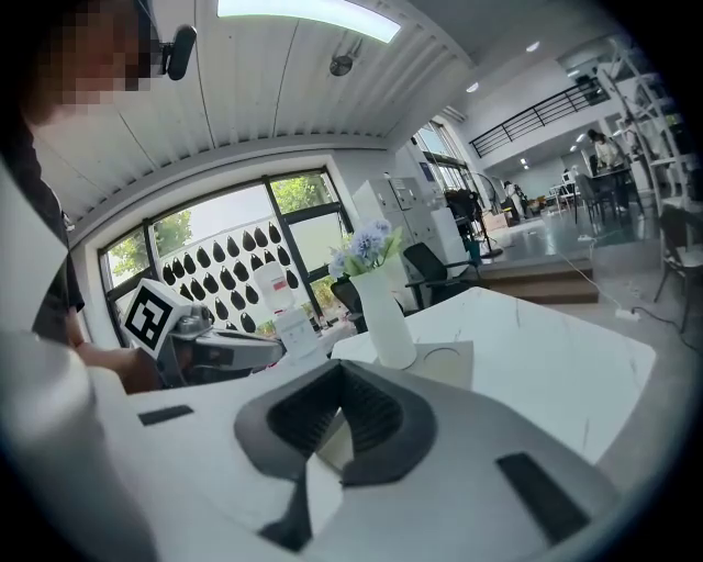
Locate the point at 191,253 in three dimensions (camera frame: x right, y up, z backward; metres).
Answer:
(-1.829, 0.340, -1.570)

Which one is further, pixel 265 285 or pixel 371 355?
pixel 265 285

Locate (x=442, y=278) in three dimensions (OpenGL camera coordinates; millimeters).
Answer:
(952, 28, -1475)

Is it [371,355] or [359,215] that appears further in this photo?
[359,215]

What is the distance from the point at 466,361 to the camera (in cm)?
27.2

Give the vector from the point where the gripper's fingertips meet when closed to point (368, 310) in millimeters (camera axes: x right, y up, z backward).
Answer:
(59, -9, -242)

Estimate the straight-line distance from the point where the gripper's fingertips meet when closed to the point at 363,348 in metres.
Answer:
0.536

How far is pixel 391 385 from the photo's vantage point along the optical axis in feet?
0.260

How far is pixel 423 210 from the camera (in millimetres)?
2039

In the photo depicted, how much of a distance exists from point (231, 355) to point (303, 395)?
134mm

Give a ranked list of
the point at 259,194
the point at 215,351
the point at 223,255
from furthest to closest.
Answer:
the point at 259,194 > the point at 223,255 > the point at 215,351

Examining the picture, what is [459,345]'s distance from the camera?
1.065 feet

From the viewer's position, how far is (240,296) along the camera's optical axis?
1790 millimetres

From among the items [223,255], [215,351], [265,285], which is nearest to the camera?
[215,351]

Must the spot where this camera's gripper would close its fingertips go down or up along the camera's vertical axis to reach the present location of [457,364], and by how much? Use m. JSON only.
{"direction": "down", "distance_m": 0.116}

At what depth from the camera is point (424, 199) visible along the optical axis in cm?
208.1

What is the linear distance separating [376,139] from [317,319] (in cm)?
306.0

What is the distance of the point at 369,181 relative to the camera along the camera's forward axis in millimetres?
1729

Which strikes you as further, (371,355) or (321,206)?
(321,206)

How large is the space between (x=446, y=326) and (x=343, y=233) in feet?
6.981

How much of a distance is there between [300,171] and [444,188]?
11.686ft

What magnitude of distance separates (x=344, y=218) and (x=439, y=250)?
4.713 ft

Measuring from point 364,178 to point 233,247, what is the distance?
203.7 centimetres

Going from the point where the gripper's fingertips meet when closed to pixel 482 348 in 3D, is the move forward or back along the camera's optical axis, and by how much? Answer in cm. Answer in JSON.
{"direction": "forward", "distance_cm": 22.1}

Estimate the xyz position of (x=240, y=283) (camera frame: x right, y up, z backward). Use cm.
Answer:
(-124.0, -3.1, -180.1)

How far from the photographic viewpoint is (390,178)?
1.858 metres

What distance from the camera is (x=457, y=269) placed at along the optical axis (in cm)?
223.9
